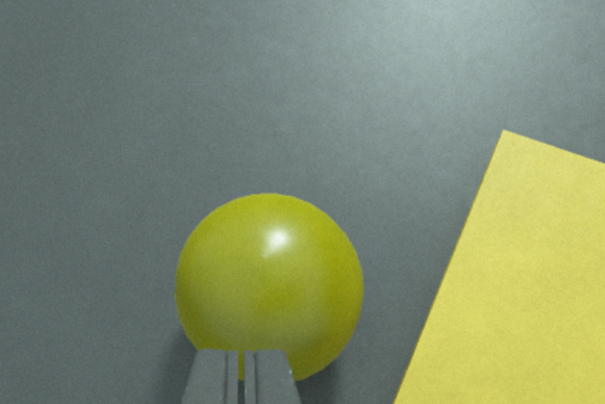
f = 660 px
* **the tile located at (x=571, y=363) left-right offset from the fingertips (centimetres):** right 8.7
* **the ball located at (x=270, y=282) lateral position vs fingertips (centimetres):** right 0.7
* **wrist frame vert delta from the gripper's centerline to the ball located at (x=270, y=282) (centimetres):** up 0.4
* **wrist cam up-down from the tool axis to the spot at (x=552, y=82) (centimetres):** up 4.5
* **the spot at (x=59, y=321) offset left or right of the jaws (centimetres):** left 5.7
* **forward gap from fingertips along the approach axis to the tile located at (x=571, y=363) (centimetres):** 6.0
